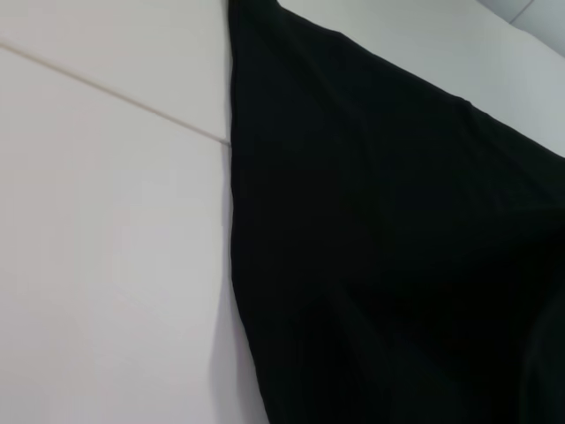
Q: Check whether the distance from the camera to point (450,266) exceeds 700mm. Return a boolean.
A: false
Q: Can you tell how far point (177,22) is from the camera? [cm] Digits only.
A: 35.0
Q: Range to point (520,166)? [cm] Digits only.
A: 49.8
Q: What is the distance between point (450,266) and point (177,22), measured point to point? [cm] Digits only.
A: 23.3
